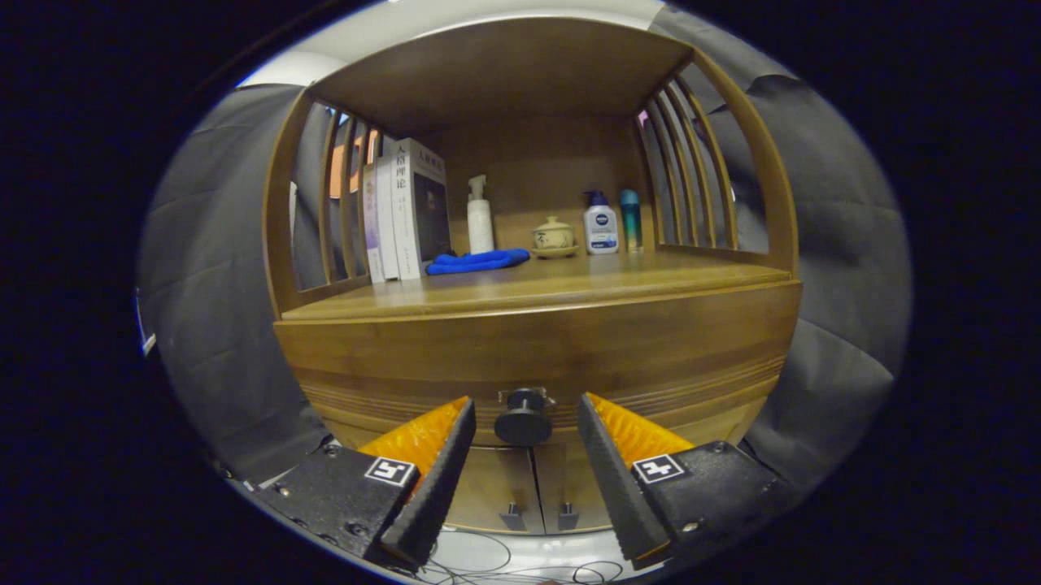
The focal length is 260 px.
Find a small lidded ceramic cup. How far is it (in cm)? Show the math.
Position in the image: (554, 238)
Edge pixels: (533, 237), (574, 237)
Size in the image = 574 - 533 = 41 px
Actual size ≈ 7.0 cm
Distance from the camera = focal length * actual size / size in the image = 260 * 7.0 / 41 = 44.4 cm
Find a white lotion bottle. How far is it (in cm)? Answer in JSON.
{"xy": [601, 223], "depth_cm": 45.0}
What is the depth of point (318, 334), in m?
0.18
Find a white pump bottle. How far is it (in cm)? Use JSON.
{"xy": [479, 218], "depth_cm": 44.9}
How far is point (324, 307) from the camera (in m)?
0.20
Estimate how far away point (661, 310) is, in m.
0.16
